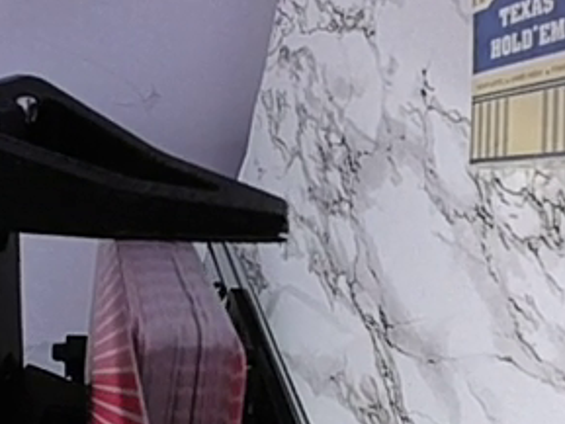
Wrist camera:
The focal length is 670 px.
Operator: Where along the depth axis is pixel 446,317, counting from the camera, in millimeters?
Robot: around 283 mm
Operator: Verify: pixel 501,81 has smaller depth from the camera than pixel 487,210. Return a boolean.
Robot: true
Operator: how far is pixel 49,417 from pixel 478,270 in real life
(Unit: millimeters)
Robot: around 174 mm
